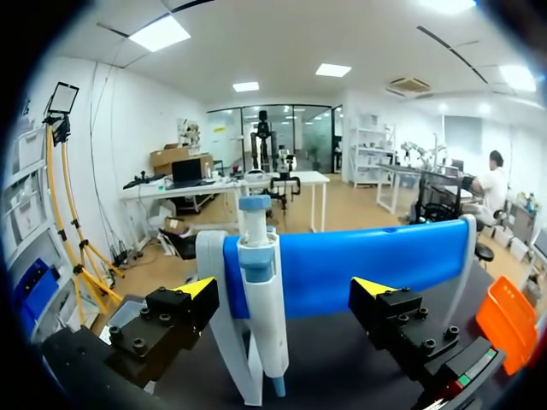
> Find the distance between the blue-and-white pipette at 261,291 and the camera.
About 0.09 m
> Camera-to-surface at 367,156 range?
About 3.98 m
> What's the camera depth reading for the surface at 293,86?
About 3.83 m
> How far does the surface at 293,140 lie from the point of view of this shot?
About 5.28 m
> Based on this photo, what's the distance between the surface at 166,143 and the blue-and-white pipette at 261,291?
About 3.77 m
